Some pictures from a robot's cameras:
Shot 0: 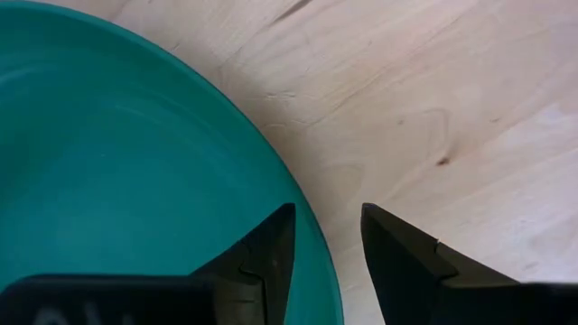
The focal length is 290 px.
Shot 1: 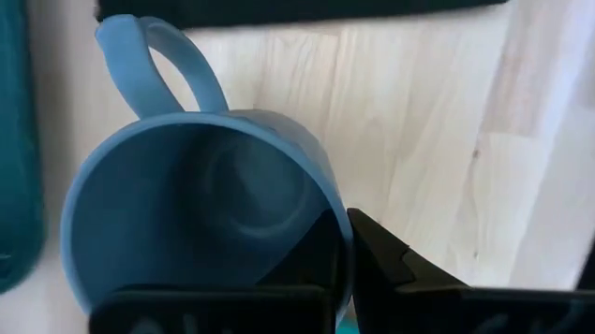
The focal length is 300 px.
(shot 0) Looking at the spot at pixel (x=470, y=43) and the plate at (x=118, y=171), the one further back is the plate at (x=118, y=171).
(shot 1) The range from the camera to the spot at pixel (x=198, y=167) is 13.6 cm.
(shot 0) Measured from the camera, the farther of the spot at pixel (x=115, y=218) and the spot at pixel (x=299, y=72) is the spot at pixel (x=115, y=218).
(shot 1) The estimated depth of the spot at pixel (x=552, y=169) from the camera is 18.7 cm.
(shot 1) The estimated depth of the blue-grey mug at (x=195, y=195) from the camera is 13.9 cm.
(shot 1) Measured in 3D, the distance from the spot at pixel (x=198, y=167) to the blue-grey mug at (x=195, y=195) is 1.4 cm.
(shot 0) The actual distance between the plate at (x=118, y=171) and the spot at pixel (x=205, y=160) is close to 4.7 cm.
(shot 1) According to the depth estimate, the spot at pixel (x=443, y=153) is 18.6 cm from the camera.
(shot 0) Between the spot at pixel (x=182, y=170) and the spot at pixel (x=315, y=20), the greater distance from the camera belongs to the spot at pixel (x=182, y=170).
